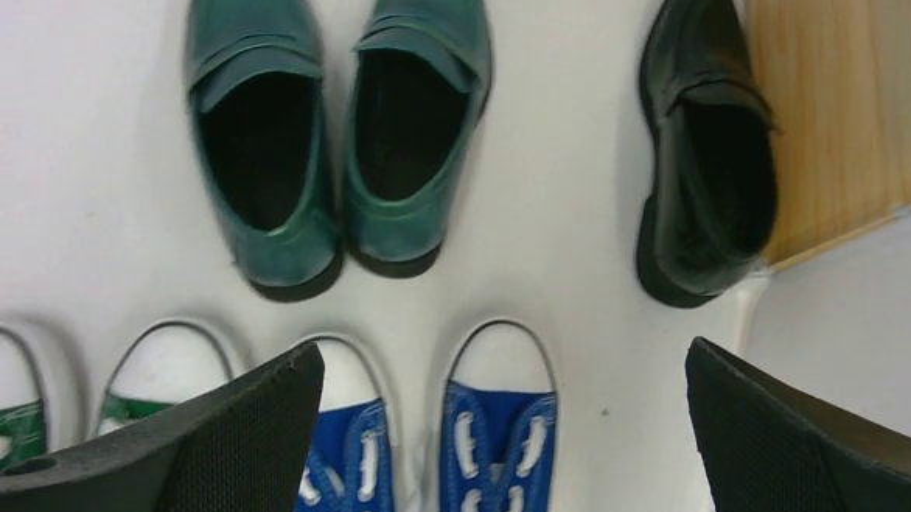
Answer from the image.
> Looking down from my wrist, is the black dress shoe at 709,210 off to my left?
Nope.
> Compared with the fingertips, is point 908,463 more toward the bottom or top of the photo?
Bottom.
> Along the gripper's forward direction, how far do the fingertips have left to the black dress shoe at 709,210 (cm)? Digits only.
21.0
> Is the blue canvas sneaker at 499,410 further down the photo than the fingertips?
Yep.
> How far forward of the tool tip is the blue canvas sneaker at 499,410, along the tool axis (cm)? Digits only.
10.6
